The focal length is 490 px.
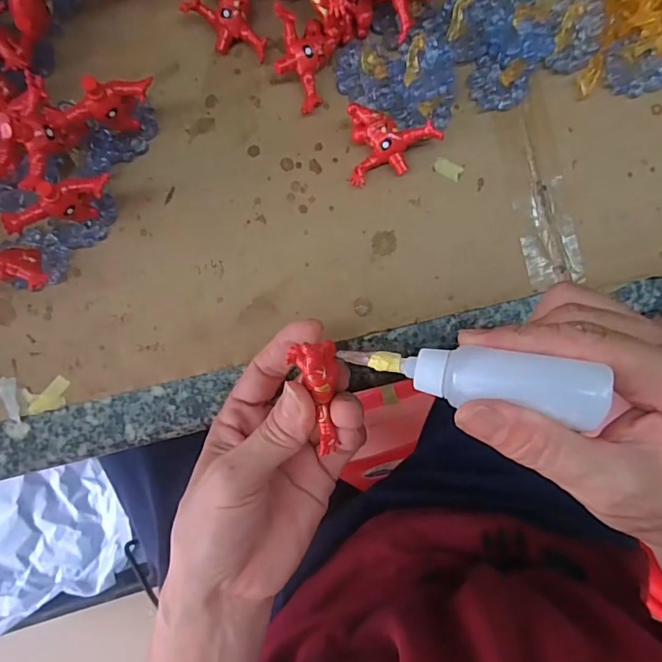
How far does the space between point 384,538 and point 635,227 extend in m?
0.257

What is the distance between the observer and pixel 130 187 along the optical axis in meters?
0.269

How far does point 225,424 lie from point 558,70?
0.834ft

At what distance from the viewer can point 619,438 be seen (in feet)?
0.564

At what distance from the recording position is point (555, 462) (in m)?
0.164

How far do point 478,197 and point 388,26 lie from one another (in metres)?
0.106

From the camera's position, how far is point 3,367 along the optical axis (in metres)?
0.269

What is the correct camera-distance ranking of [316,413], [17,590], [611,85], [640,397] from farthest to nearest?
[17,590], [611,85], [316,413], [640,397]

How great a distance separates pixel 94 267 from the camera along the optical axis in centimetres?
26.9

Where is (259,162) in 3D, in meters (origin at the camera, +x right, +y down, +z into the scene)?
(-0.040, -0.093, 0.268)

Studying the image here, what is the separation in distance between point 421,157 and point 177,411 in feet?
0.637

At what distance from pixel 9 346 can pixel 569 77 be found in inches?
13.33

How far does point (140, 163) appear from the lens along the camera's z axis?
10.62 inches

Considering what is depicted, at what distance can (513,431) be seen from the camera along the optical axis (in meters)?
0.162

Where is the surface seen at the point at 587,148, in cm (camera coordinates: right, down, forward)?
(13.8, -9.8, 26.5)

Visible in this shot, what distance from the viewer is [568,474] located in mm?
165

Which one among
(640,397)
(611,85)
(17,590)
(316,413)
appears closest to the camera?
(640,397)

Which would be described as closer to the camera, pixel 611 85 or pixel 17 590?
pixel 611 85

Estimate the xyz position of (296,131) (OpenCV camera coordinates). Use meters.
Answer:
(-0.019, -0.110, 0.268)

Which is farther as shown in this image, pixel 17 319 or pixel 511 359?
pixel 17 319

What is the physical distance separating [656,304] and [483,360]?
6.33 inches

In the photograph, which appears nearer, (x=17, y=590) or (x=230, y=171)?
(x=230, y=171)

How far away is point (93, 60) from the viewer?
0.272 metres
